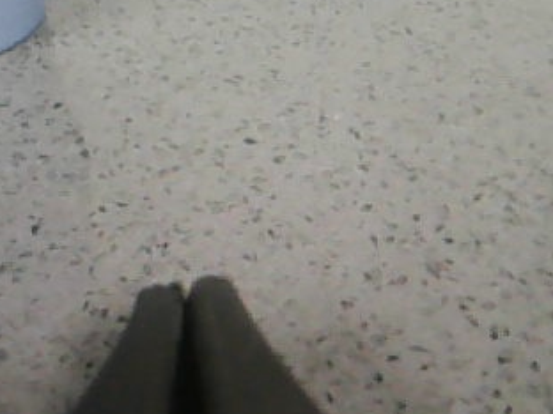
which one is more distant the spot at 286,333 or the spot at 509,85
Probably the spot at 509,85.
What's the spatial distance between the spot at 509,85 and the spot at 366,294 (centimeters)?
About 8.4 cm, straight-line.
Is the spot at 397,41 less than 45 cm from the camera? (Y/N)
Y
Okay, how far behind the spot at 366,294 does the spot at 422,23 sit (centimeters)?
Estimated 7.3 cm.
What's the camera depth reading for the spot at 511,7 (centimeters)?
Roughly 25.1 cm.
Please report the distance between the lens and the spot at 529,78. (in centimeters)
It's roughly 22.5 cm from the lens.
